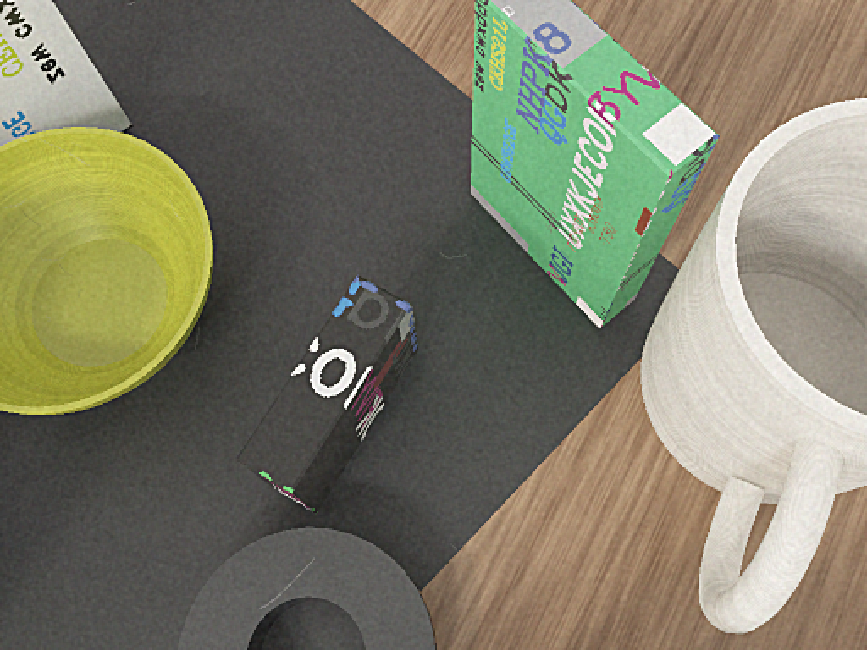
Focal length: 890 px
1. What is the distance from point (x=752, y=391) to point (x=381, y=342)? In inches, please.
4
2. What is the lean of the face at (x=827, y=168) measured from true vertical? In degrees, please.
0
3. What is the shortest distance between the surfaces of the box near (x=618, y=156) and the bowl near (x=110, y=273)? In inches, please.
3
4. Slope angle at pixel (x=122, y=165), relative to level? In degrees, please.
63
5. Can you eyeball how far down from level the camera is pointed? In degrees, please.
71
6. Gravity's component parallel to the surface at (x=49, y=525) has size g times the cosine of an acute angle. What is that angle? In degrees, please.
90
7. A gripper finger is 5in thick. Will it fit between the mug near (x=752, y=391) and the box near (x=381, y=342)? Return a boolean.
false
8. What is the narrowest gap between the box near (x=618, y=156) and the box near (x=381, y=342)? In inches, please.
2
